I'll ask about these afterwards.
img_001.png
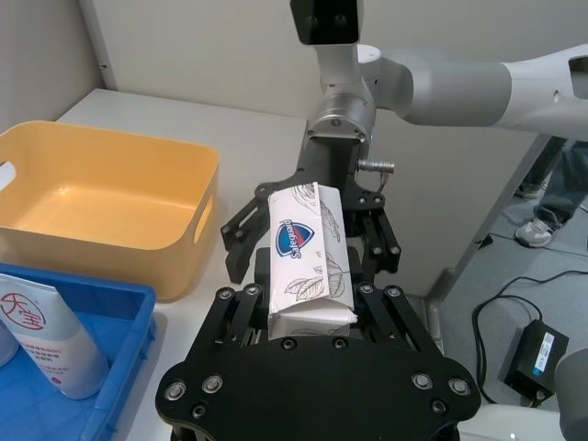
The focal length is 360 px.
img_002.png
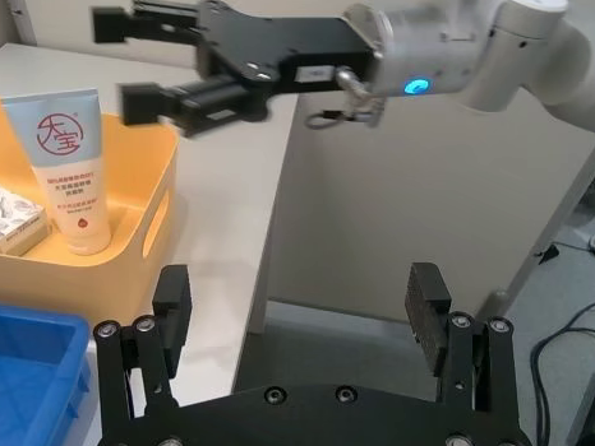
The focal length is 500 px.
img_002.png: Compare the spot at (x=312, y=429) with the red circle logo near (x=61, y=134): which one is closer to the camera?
The spot at (x=312, y=429).

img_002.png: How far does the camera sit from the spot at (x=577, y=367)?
Roughly 1.544 m.

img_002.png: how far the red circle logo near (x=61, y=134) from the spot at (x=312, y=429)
Roughly 0.361 m.

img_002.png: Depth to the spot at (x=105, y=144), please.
Roughly 0.523 m.

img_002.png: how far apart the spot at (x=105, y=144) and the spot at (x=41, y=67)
Roughly 0.399 m.

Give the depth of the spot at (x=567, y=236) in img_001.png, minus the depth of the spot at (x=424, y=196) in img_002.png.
0.961 m.

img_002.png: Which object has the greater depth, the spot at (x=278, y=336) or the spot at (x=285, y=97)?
The spot at (x=278, y=336).

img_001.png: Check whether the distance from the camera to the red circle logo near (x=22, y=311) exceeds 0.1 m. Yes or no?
Yes.

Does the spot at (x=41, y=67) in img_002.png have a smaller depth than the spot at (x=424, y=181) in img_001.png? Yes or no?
Yes.

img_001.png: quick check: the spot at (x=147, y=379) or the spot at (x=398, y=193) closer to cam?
The spot at (x=147, y=379).

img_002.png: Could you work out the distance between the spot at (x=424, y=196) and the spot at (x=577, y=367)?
Roughly 0.911 m.

